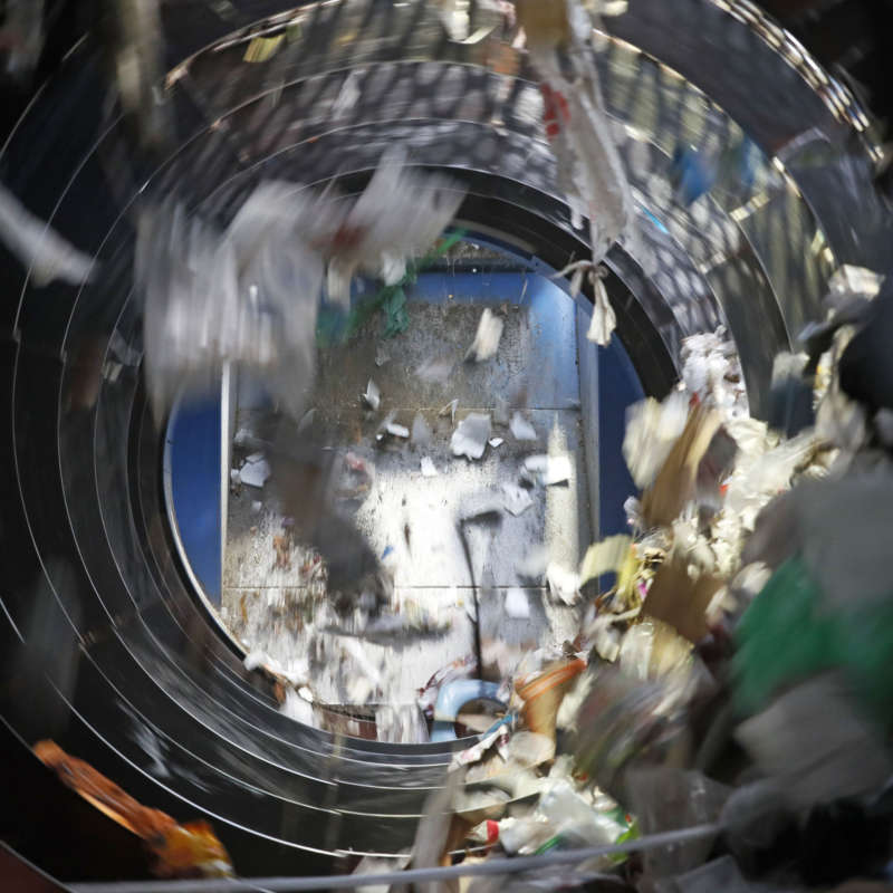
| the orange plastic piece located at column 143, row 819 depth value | 158.6cm |
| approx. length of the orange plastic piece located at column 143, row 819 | 32.0cm |
